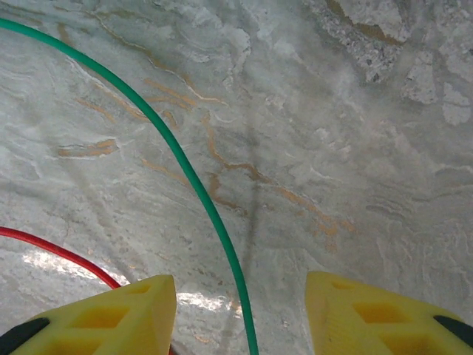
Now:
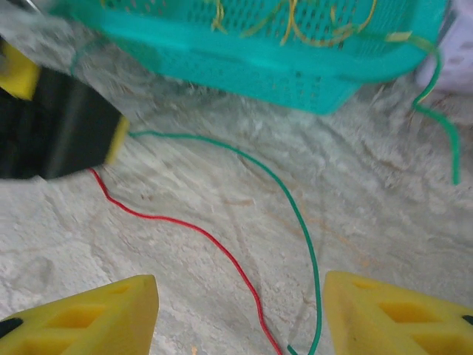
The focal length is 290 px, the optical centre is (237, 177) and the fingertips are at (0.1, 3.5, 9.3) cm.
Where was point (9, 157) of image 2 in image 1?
out of view
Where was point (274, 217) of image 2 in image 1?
[161, 170]
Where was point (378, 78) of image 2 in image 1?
out of view
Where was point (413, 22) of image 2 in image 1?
out of view
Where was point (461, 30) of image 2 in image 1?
out of view
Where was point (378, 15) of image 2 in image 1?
out of view
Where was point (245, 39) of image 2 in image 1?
out of view
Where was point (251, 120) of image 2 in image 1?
out of view
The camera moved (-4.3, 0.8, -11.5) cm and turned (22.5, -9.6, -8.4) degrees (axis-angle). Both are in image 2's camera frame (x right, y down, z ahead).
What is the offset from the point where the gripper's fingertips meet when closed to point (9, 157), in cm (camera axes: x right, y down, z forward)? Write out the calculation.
Match in image 1: out of view, so can't triangulate
Depth ~ 14.3 cm
Right of the camera ~ -11.4 cm
Down from the camera ~ -1.0 cm
From the fingertips = (right, down, depth) - fingertips = (-11.4, -1.0, 14.3) - (0.1, 3.5, 9.3) = (-11.5, -4.5, 5.0) cm
Would closing now pinch that exact spot? no
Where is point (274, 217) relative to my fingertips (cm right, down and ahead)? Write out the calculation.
Match in image 1: (161, 170)
Lens distortion: small
Corrected for the turn = (161, 170) rotated by (-22.5, 9.6, 8.4) degrees = (202, 279)
Parallax in x = 202 - 274 = -72 px
Pixels from centre = 202 - 237 = -35 px
Depth = (focal length * move right - pixels from centre * move ahead) / parallax = (290 * (-4.3) - (-35) * (-11.5)) / (-72) = (-1247 - 402.5) / (-72) = -1649.5 / (-72) = 22.9 cm
Right of the camera = (x - centre x) * depth / focal length = (274 - 237) * 22.9 / 290 = 2.9 cm
Down from the camera = (y - centre y) * depth / focal length = (217 - 177) * 22.9 / 290 = 3.2 cm
From the fingertips = (right, down, depth) - fingertips = (2.9, 3.2, 22.9) - (0.1, 3.5, 9.3) = (2.8, -0.3, 13.6) cm
Would closing now pinch that exact spot? no
